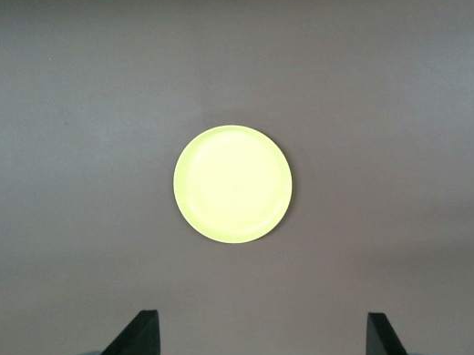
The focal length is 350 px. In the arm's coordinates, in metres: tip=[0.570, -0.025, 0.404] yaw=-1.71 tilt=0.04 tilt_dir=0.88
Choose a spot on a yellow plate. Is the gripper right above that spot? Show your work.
Yellow plate: at (231, 182)
Where the gripper would land: (290, 207)
Gap right in the image ≈ -0.091 m
Gap up in the image ≈ 0.041 m
Image right, in the arm's axes = (cos(yaw), sin(yaw)) = (cos(-1.71), sin(-1.71)) = (-0.139, -0.990)
Image up, in the arm's axes = (-sin(yaw), cos(yaw)) = (0.990, -0.139)
Move = gap right × image right + gap up × image up = -0.091 × (-0.139, -0.990) + 0.041 × (0.990, -0.139) = (0.053, 0.084) m
New position = tip + move = (0.570, -0.025) + (0.053, 0.084) = (0.623, 0.059) m
Length of the move = √(0.053² + 0.084²) = 0.099 m
Lined up (within 0.02 m)? 0.099 ≥ 0.02, so no
